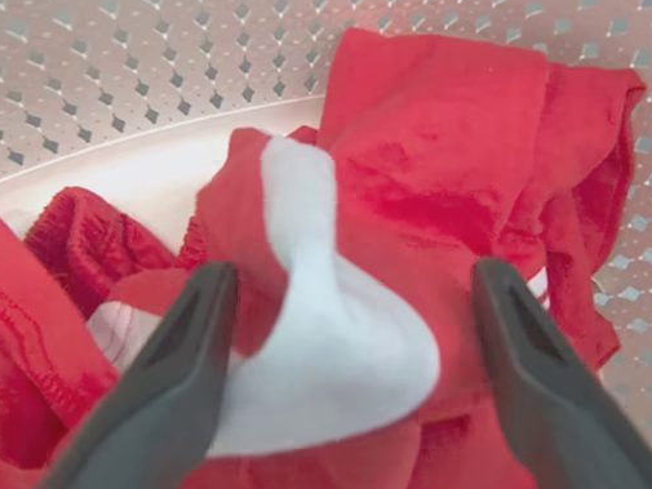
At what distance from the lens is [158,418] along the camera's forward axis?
7.7 cm

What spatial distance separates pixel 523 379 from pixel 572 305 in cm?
15.7

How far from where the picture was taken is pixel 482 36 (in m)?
0.216

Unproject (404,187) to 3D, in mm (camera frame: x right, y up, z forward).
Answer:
(24, 17, 189)

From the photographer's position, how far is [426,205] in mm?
191

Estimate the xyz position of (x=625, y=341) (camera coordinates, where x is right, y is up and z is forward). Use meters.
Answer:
(0.115, -0.037, 0.234)

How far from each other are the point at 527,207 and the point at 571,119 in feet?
0.102

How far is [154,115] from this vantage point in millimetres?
235

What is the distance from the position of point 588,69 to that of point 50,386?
0.607ft

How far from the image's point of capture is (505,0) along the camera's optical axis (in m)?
0.200

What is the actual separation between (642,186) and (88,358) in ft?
0.591

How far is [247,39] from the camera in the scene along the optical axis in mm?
210

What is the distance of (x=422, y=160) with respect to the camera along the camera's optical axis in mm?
190

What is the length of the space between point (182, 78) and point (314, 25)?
0.049 meters

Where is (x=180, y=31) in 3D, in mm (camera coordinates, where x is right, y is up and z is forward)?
(-44, 66, 197)

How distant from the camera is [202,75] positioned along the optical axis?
0.726ft

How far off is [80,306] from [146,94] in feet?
0.246

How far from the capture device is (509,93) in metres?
0.190
